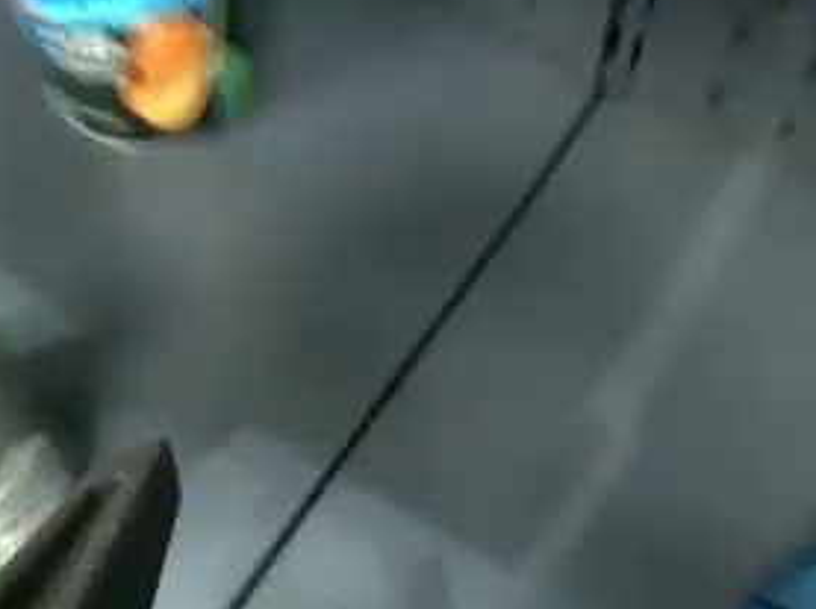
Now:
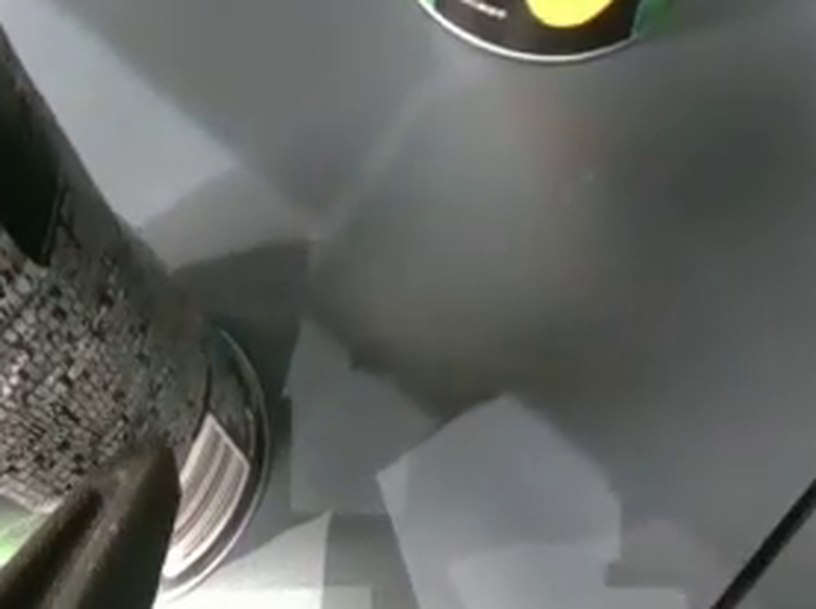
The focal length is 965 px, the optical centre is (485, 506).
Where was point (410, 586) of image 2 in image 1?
hidden
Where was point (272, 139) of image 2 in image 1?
out of view
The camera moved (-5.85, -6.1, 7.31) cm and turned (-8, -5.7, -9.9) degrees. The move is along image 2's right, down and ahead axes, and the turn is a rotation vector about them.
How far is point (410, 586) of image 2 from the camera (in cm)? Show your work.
Match in image 1: hidden, so can't triangulate
Estimated depth ≈ 19.2 cm
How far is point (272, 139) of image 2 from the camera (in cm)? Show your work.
Match in image 1: out of view, so can't triangulate
Estimated depth ≈ 22.2 cm
